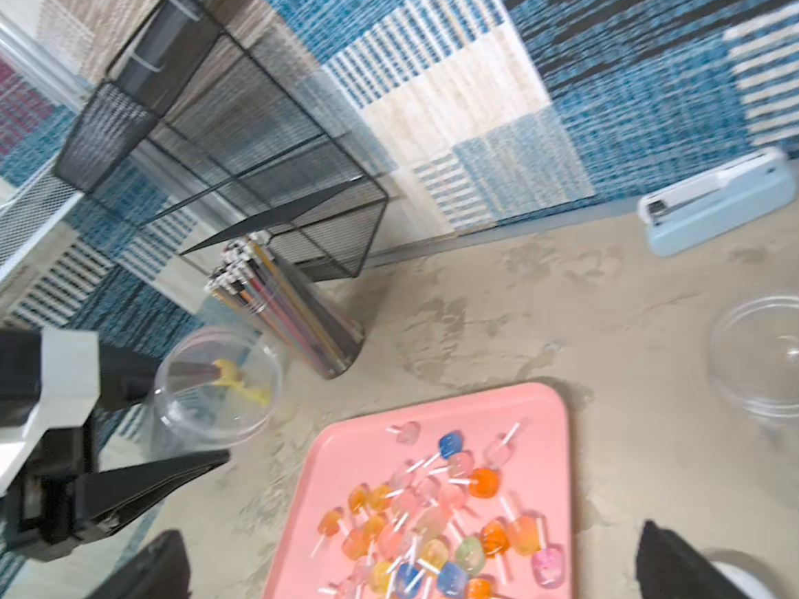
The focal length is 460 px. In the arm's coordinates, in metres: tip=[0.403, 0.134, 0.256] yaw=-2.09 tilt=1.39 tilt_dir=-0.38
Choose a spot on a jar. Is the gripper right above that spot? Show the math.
Jar: pixel (218, 386)
Spot straight below the gripper: below the image
Gap right in the image ≈ -0.150 m
Gap up in the image ≈ 0.127 m
Image right, in the arm's axes = (cos(yaw), sin(yaw)) = (cos(-2.09), sin(-2.09)) = (-0.496, -0.868)
Image up, in the arm's axes = (-sin(yaw), cos(yaw)) = (0.868, -0.496)
Move = gap right × image right + gap up × image up = -0.150 × (-0.496, -0.868) + 0.127 × (0.868, -0.496) = (0.185, 0.067) m
Goal = tip + move = (0.403, 0.134) + (0.185, 0.067) = (0.588, 0.201) m
Length of the move = √(0.185² + 0.067²) = 0.197 m
Lined up (within 0.02 m)? 0.197 ≥ 0.02, so no
